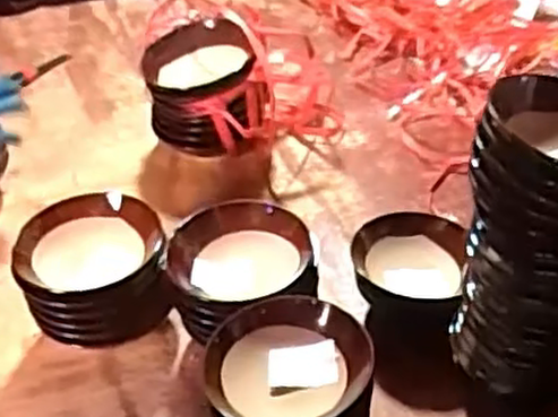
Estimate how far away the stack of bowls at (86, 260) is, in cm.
94.6
